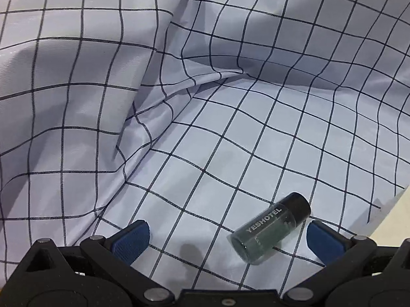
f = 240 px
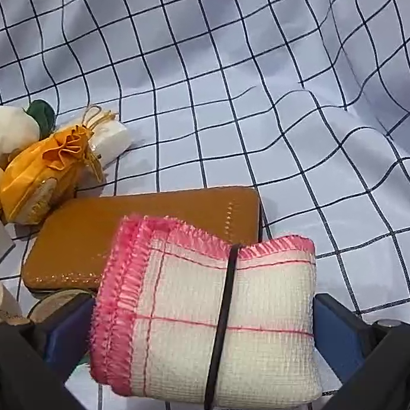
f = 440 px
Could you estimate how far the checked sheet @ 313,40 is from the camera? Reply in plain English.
Maybe 15.0 inches.
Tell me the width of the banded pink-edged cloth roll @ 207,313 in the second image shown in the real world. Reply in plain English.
Roughly 2.6 inches.
